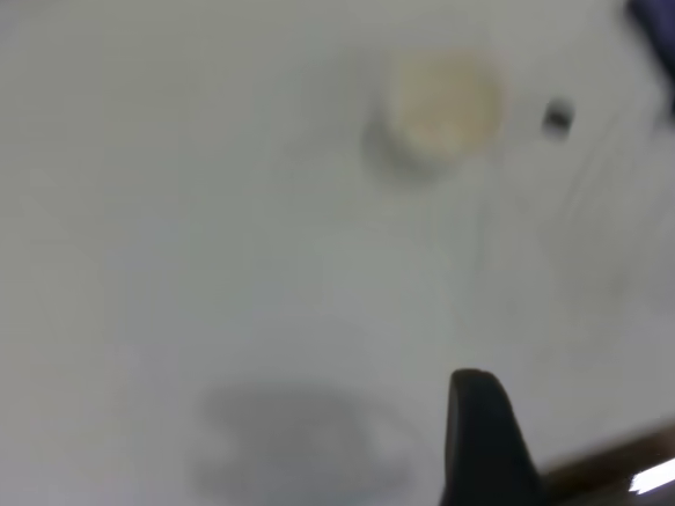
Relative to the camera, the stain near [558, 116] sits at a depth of 24.7 in.
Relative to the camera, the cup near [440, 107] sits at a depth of 21.5 in.
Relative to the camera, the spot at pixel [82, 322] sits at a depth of 23.7 in.
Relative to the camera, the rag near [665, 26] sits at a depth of 25.0 in.
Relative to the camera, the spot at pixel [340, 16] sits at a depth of 25.6 in.
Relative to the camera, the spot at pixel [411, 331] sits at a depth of 23.4 in.
